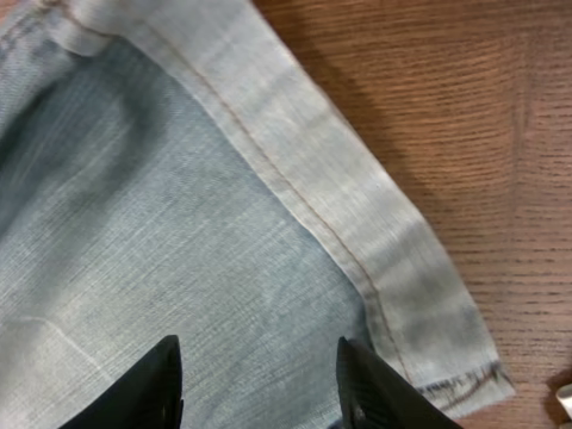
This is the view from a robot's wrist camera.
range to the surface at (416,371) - 150 mm
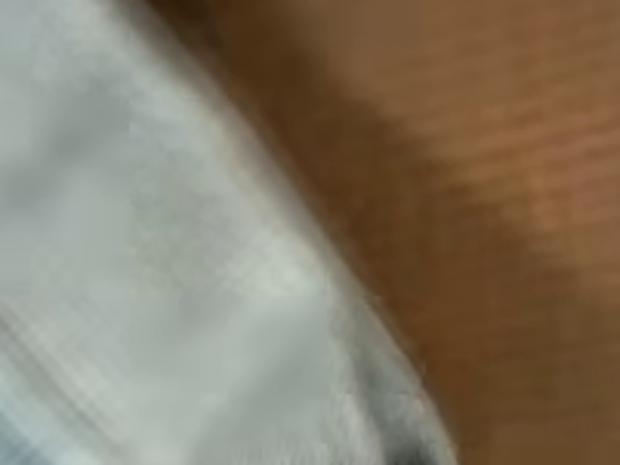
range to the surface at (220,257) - 86 mm
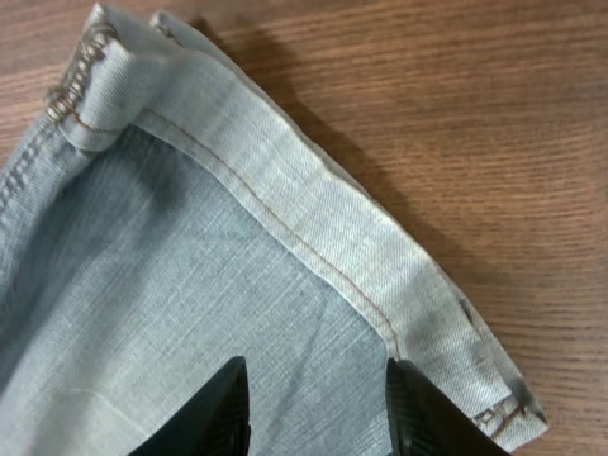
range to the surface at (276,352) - 168 mm
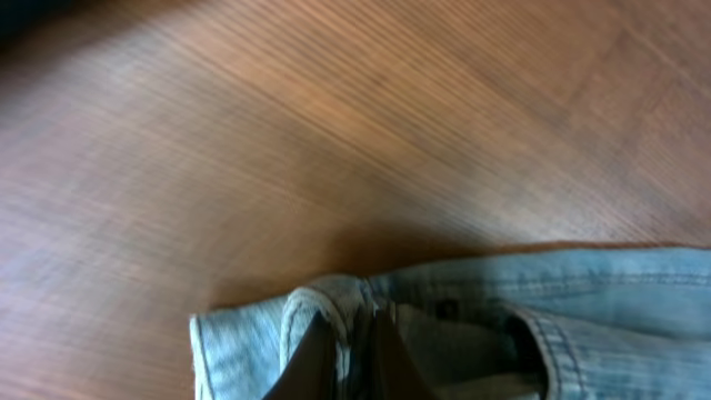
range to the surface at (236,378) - 128 mm
